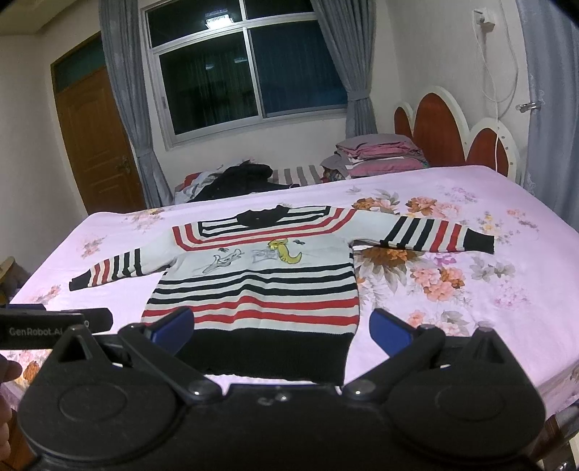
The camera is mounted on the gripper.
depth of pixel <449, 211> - 636 millimeters
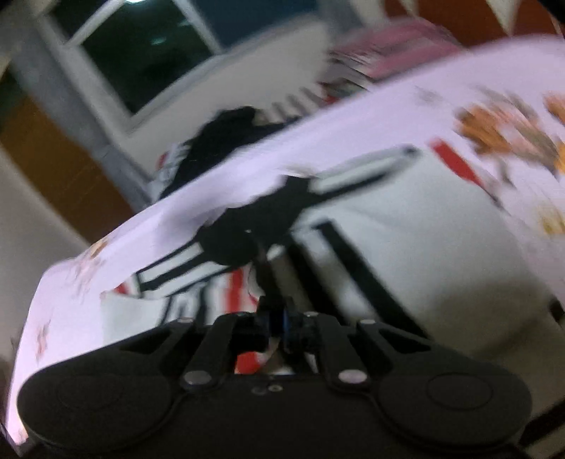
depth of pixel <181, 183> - 1103 millimeters
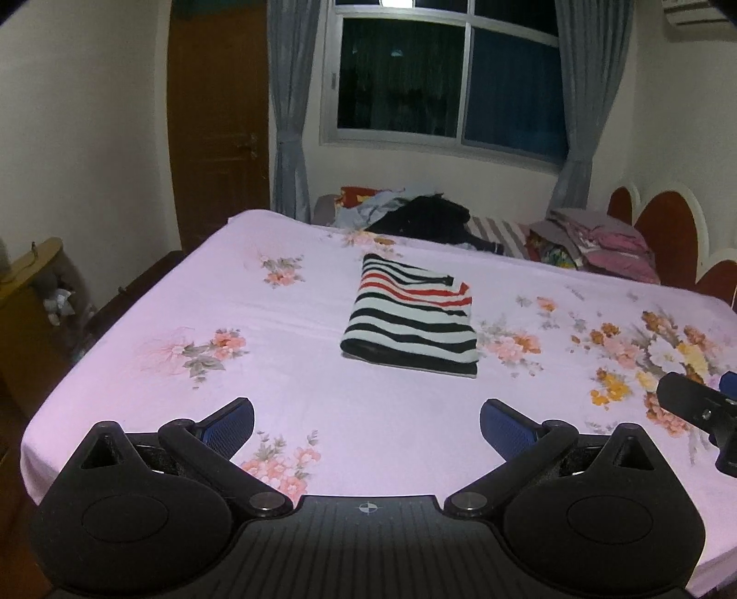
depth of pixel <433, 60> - 1675 millimeters
